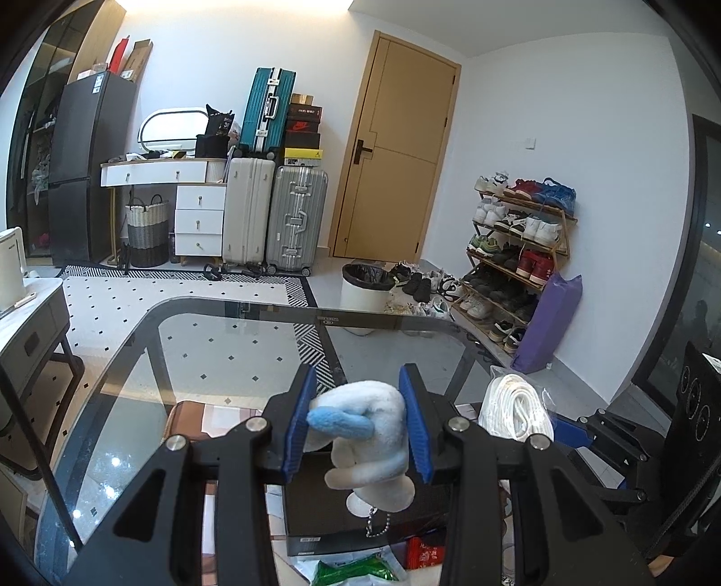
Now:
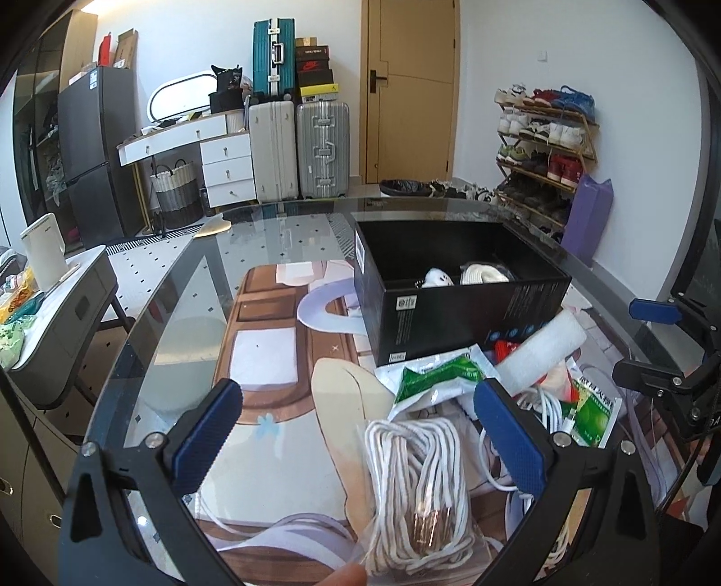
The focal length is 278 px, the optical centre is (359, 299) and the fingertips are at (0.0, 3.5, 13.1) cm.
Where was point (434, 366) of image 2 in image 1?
[347, 562]
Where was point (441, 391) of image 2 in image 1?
[353, 583]
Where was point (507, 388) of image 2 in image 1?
out of view
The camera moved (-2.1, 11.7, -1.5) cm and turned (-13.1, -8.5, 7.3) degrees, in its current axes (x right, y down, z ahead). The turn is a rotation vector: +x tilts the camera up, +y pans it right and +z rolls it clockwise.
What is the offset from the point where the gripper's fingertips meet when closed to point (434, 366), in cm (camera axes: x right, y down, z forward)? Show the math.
In image 1: (347, 562)
Lens distortion: too large to triangulate
Depth by eye ≈ 18.8 cm
Right of the camera ≈ 5.4 cm
Down from the camera ≈ 4.8 cm
From the fingertips = (right, down, depth) − fingertips = (5.4, 4.8, 18.8) − (0.0, 3.5, 13.1) = (5.4, 1.3, 5.7) cm
Between the fingers? no
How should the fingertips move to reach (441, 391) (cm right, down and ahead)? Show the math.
In image 1: (353, 583)
Lens distortion: too large to triangulate
Depth by eye ≈ 15.8 cm
Right of the camera ≈ 5.1 cm
Down from the camera ≈ 5.6 cm
From the fingertips = (right, down, depth) − fingertips = (5.1, 5.6, 15.8) − (0.0, 3.5, 13.1) = (5.1, 2.1, 2.7) cm
Between the fingers? no
